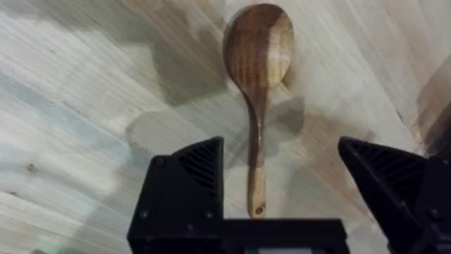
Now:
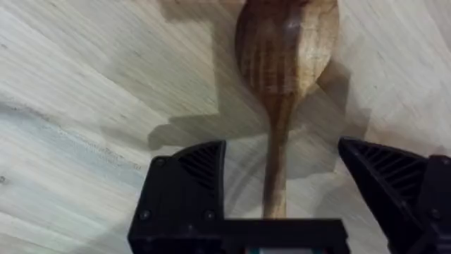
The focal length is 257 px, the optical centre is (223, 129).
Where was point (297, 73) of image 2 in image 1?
[268, 73]
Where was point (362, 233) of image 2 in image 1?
[323, 207]
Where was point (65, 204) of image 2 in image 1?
[83, 190]
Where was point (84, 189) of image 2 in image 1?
[101, 174]
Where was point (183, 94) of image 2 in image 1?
[186, 91]
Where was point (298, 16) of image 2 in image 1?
[267, 34]
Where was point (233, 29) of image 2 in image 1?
[223, 42]
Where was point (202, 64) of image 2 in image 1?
[201, 67]
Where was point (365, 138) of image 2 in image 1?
[318, 124]
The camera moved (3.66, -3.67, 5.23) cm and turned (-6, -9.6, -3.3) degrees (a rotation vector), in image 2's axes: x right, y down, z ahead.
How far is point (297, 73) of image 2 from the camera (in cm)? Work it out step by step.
In image 1: (268, 73)
Lens distortion: small
Corrected for the turn = (268, 73) rotated by (6, 9.6, 3.3) degrees = (321, 45)
Parallax in y = 45 - 73 = -28 px
Pixels from centre = 45 - 129 = -84 px
Depth = (focal length · move down - pixels from centre · move ahead) / parallax = (257 · (-3.67) - (-84) · 5.23) / (-28) = (-943.19 - (-439.32)) / (-28) = -503.87 / (-28) = 18.0 cm
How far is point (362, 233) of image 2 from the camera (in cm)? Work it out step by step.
In image 1: (323, 207)
Lens distortion: small
Corrected for the turn = (323, 207) rotated by (6, 9.6, 3.3) degrees = (368, 191)
Parallax in y = 191 - 233 = -42 px
Pixels from centre = 191 - 129 = 62 px
Depth = (focal length · move down - pixels from centre · move ahead) / parallax = (257 · (-3.67) - 62 · 5.23) / (-42) = (-943.19 - 324.26) / (-42) = -1267.45 / (-42) = 30.2 cm
